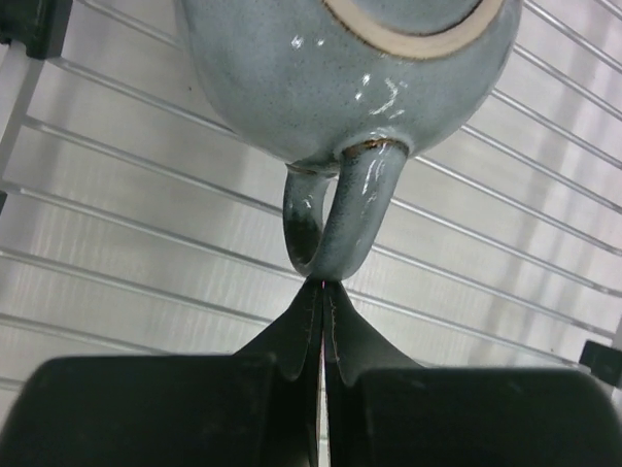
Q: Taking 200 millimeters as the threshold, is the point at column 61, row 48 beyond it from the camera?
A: No
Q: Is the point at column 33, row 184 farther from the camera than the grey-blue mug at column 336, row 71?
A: Yes
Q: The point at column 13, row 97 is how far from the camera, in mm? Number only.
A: 120
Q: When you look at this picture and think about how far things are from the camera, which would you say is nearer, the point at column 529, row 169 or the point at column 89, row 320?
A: point at column 89, row 320
